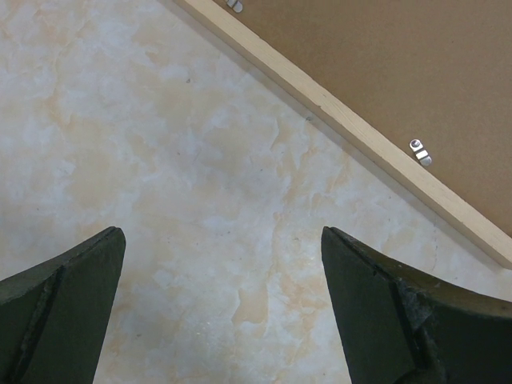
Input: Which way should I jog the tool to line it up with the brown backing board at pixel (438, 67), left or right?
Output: Right.
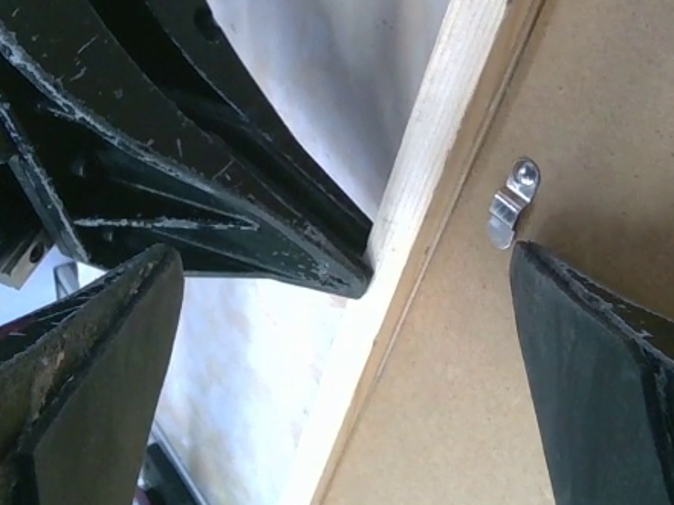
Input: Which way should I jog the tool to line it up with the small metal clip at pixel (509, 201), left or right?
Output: Right.
